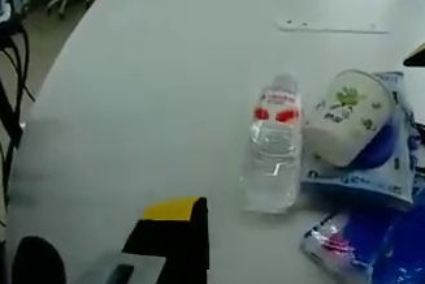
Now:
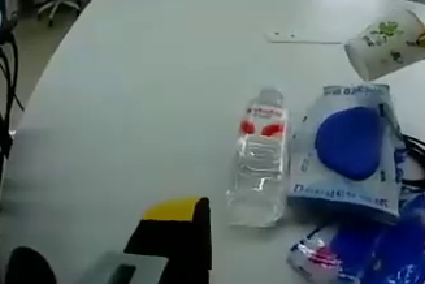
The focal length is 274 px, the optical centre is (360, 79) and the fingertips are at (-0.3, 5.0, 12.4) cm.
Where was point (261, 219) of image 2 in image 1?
[275, 205]
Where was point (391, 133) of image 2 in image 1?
[405, 120]
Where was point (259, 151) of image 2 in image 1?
[273, 137]
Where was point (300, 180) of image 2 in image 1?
[314, 166]
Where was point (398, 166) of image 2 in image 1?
[412, 153]
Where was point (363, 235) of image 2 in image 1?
[377, 221]
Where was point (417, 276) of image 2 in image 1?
out of view
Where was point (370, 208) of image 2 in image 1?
[383, 195]
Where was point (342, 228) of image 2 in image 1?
[355, 215]
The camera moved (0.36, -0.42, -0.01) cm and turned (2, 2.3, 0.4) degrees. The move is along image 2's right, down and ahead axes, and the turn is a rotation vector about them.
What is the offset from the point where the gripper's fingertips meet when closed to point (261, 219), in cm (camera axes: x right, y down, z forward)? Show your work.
Match in image 1: (275, 205)
Lens distortion: too large to triangulate
Depth ~ 20.3 cm
Right of the camera ~ -8.5 cm
Down from the camera ~ 12.1 cm
From the fingertips = (right, down, depth) - fingertips = (-8.5, 12.1, 20.3) - (-0.3, 5.0, 12.4) = (-8.2, 7.1, 7.9) cm
If I closed now, would that point be between the fingertips? no
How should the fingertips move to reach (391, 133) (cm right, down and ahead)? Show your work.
Match in image 1: (405, 120)
Lens distortion: small
Corrected for the turn = (405, 120) rotated by (-2, -2.3, -0.4) degrees = (394, 129)
Shift in y = 129 - 133 = -4 px, too small to triangulate
Depth ~ 32.2 cm
Right of the camera ~ 3.7 cm
Down from the camera ~ 6.5 cm
From the fingertips = (right, down, depth) - fingertips = (3.7, 6.5, 32.2) - (-0.3, 5.0, 12.4) = (4.0, 1.5, 19.8) cm
If I closed now, would that point be between the fingertips? no
